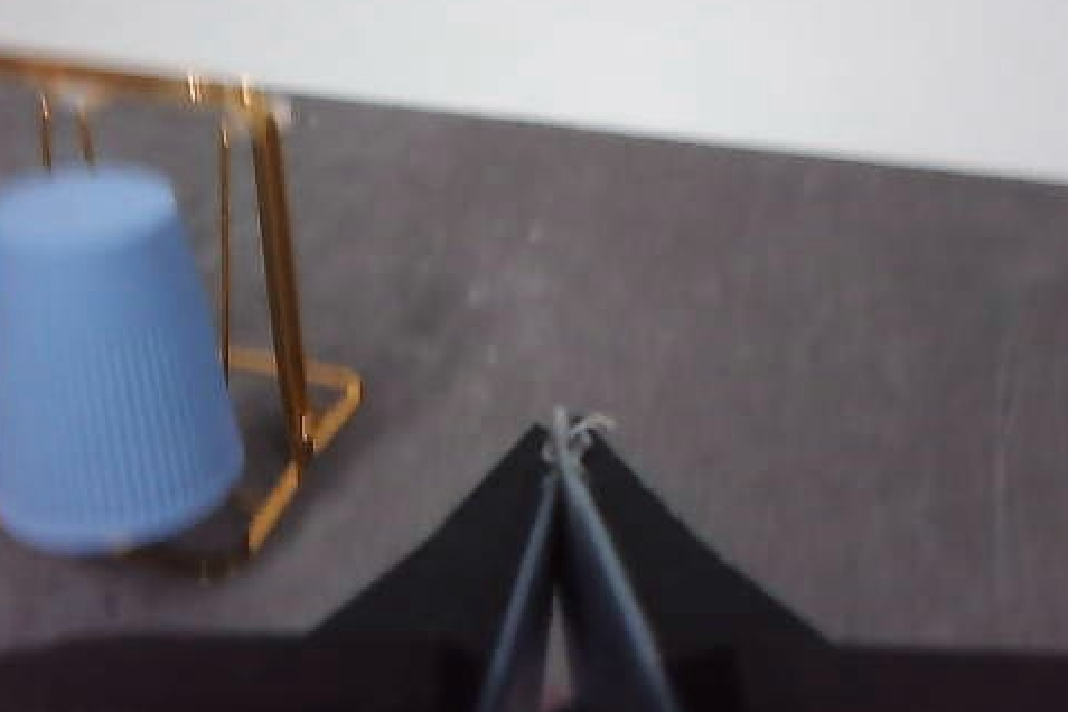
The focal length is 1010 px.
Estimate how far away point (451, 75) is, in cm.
80.5
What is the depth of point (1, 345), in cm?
31.3
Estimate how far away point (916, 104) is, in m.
0.748
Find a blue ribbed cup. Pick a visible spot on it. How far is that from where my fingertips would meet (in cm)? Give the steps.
Where the fingertips would meet: pixel (579, 494), depth ≈ 12.3 cm
Blue ribbed cup: pixel (117, 446), depth ≈ 32.3 cm
Forward = object depth − fingertip depth = 32.3 − 12.3 = 20.0 cm
Right of the fingertips ≈ -14.5 cm
Down from the fingertips ≈ 3.2 cm
Total distance = √(forward² + right² + down²) = √(20.0² + (-14.5)² + 3.2²) = 24.9 cm
